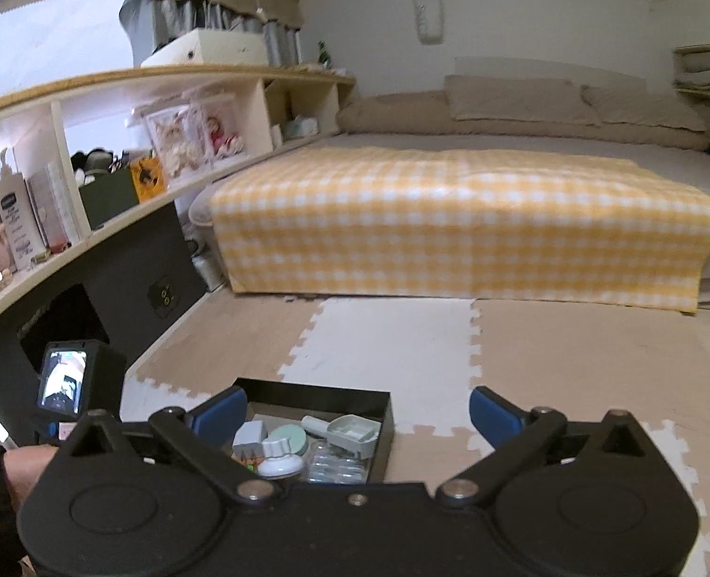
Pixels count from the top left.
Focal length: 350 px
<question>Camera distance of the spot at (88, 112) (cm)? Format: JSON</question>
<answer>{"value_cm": 52.4}</answer>
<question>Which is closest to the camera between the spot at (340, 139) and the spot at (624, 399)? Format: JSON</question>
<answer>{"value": "spot at (624, 399)"}</answer>
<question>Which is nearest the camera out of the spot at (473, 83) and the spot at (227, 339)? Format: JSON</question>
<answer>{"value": "spot at (227, 339)"}</answer>
